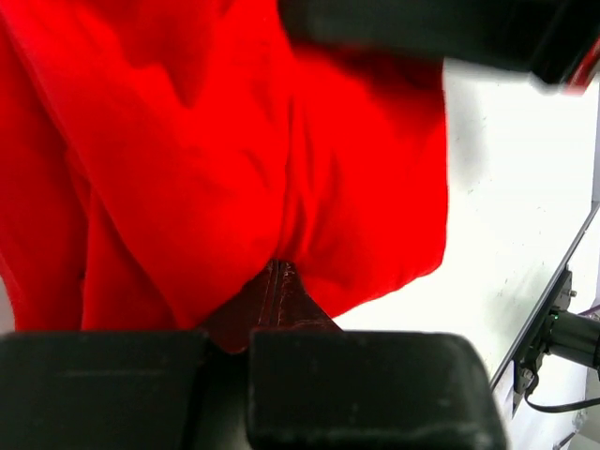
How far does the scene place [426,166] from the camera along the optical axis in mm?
185

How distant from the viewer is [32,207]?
0.108 metres

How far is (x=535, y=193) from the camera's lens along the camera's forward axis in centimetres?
40.7

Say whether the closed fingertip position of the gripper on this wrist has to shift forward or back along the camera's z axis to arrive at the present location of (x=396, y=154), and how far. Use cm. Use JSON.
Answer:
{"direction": "forward", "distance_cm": 2.6}

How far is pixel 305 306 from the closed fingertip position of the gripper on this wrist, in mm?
53

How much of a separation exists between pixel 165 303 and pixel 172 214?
30 mm

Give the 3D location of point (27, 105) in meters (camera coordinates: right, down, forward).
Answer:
(-0.075, -0.035, 0.103)

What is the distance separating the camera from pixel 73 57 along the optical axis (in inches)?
3.85

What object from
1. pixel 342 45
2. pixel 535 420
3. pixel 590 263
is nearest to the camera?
pixel 342 45

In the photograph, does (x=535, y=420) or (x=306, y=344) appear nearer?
(x=306, y=344)

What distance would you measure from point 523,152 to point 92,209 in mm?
392

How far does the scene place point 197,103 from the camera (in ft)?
0.386

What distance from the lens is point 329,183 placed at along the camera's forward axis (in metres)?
0.157

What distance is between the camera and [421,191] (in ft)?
0.613

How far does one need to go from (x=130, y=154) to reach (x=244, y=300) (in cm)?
5.3

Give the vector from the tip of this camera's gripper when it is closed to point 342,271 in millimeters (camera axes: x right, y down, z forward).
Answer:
(27, 2, 13)

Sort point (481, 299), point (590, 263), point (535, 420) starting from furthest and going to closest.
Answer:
point (590, 263)
point (535, 420)
point (481, 299)

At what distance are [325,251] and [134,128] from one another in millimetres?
88

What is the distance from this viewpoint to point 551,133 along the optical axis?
40.9 centimetres

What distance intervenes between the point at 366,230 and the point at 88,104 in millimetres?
117

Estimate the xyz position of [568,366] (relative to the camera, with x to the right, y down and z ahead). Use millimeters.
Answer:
(537, 268, 708)

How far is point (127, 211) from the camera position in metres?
0.107

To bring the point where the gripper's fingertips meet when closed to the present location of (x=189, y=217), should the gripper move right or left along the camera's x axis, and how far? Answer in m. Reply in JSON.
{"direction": "left", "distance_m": 0.027}

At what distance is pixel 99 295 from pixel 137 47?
75 millimetres

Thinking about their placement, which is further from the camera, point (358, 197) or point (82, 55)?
point (358, 197)

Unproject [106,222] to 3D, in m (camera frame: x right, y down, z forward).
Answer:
(-0.056, -0.002, 0.110)

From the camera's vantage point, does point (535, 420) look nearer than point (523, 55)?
No
